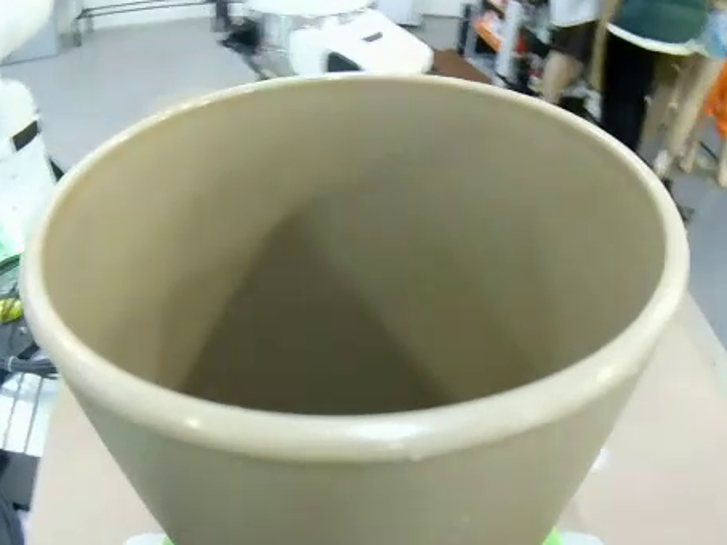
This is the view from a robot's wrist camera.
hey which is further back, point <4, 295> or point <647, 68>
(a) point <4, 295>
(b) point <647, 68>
b
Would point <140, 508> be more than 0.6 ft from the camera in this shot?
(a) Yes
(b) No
a
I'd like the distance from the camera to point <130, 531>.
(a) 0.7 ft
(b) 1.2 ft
b
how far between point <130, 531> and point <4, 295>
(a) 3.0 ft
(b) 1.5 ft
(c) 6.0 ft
b
